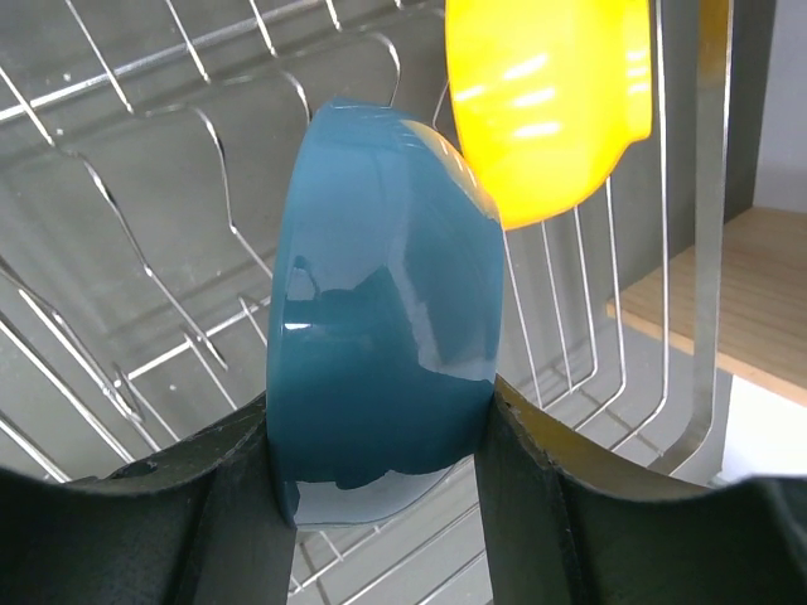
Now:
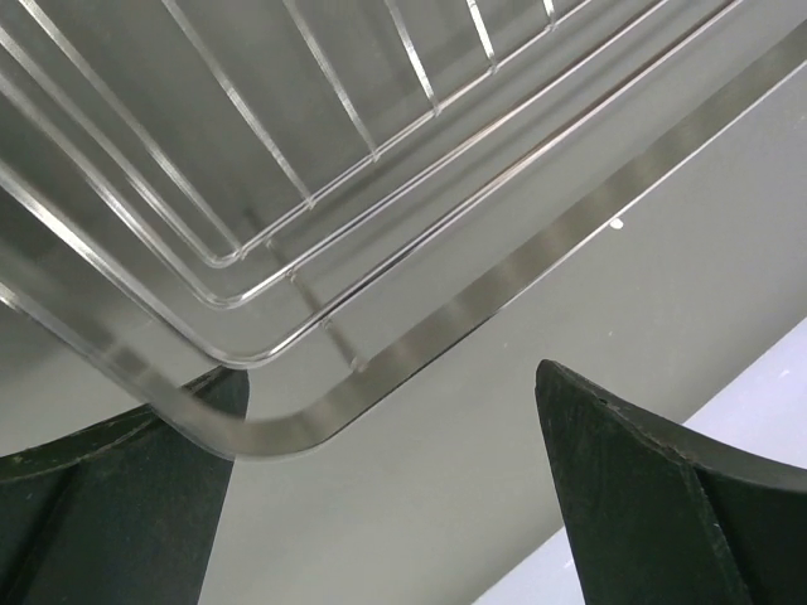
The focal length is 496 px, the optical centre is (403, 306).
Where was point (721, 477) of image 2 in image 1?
on the gripper
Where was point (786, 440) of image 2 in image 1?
out of view
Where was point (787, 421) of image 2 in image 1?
out of view
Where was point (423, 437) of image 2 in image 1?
out of view
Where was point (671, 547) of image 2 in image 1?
on the gripper
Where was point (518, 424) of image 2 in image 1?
out of view
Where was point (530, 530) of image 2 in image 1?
out of view
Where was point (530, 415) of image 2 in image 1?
out of view
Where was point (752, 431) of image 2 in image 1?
out of view
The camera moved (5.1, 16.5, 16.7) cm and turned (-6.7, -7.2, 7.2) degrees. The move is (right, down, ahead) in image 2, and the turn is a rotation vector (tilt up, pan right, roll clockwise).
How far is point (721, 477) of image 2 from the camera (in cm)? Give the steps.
Same point in image 1: it moves with the camera, so can't triangulate
Estimated depth: about 6.8 cm
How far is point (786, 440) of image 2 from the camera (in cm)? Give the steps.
Same point in image 1: out of view, so can't triangulate
Estimated depth: about 41.2 cm
